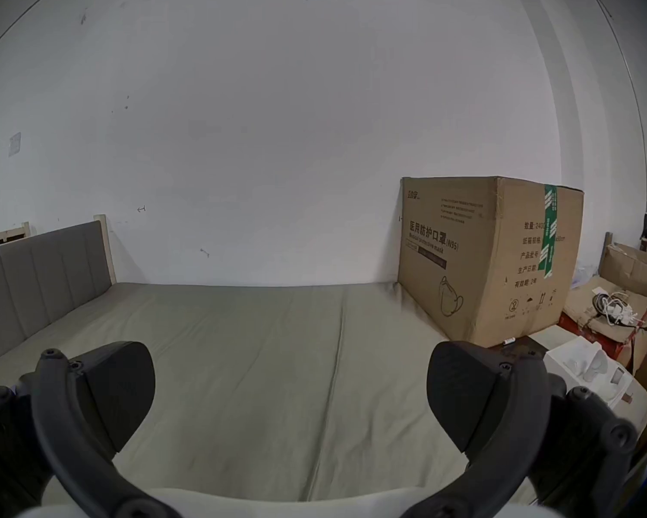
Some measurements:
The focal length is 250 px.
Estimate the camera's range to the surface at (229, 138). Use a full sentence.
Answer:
The estimated depth of the surface at (229, 138) from the camera is 93.3 centimeters.
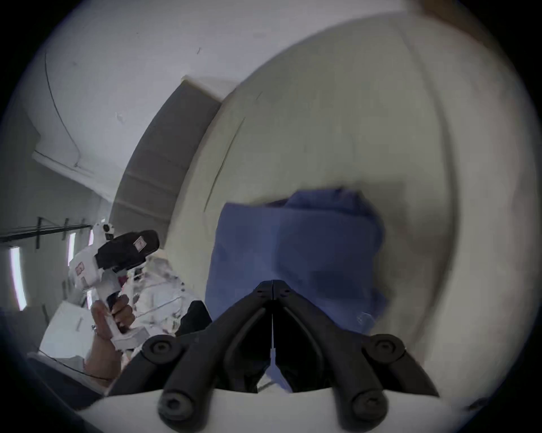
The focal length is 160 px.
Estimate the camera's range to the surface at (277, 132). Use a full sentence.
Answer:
The estimated depth of the surface at (277, 132) from the camera is 29.4 centimeters.
